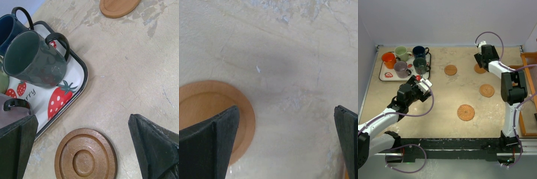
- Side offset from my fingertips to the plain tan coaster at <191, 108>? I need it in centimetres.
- left: 8.5 cm
